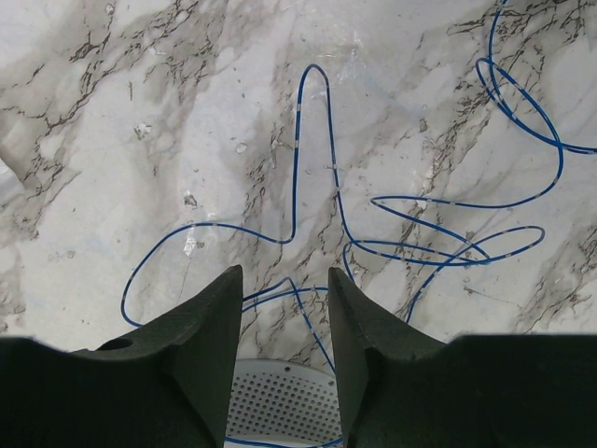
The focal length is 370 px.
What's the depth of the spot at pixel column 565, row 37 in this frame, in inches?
~8.0 in

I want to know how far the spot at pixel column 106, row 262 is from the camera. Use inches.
~8.2 in

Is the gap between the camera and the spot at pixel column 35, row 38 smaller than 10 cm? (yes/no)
no

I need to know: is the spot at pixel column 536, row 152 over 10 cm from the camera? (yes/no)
yes

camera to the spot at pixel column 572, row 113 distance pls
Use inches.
~8.3 in

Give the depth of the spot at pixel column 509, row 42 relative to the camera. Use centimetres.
~20.0 cm

